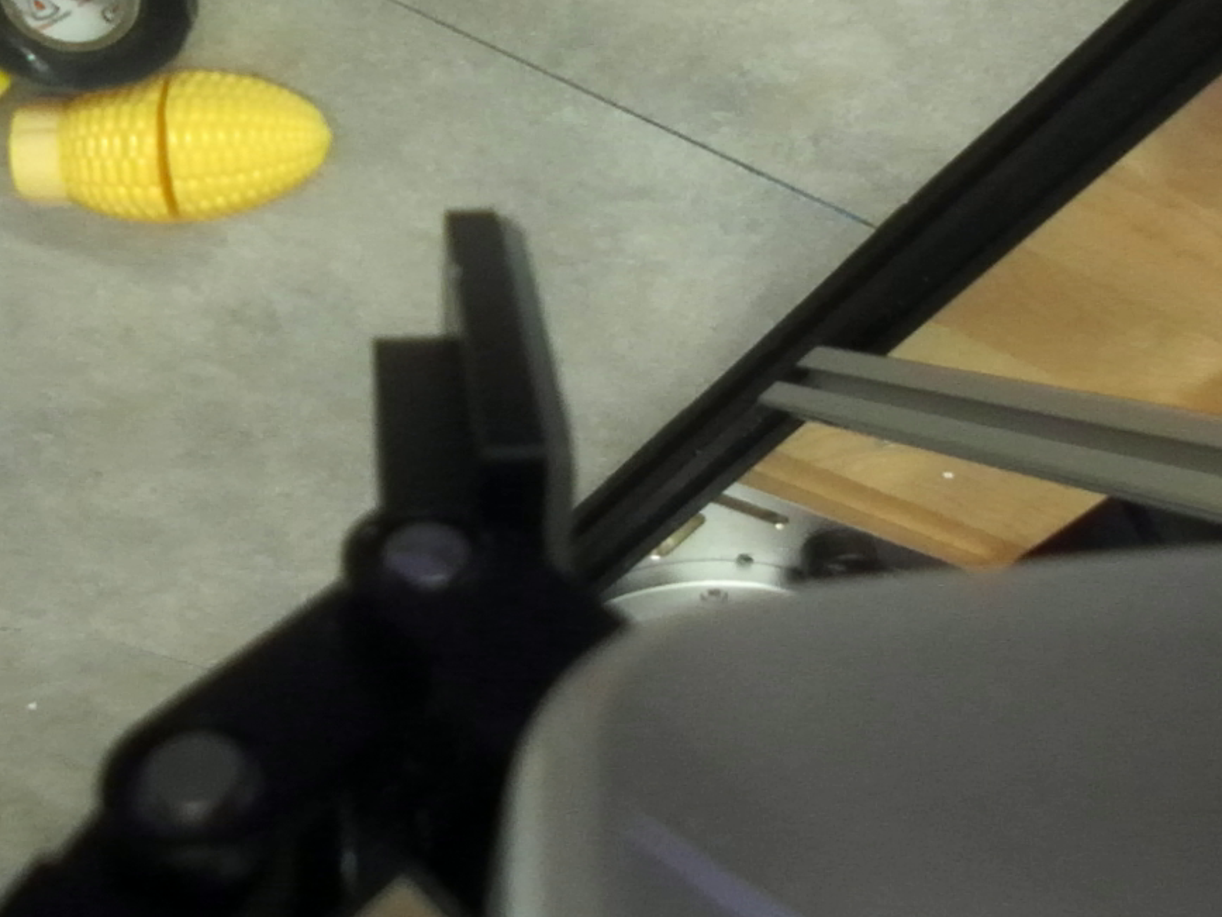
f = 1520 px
Q: How long is the toy corn at (175, 147) in actual size?
A: Looks like 7.9 cm.
Q: Edge to edge, how wide is the toy corn at (175, 147)?
A: Close to 3.5 cm.
Q: distance camera the toy corn at (175, 147)
A: The depth is 36.2 cm.
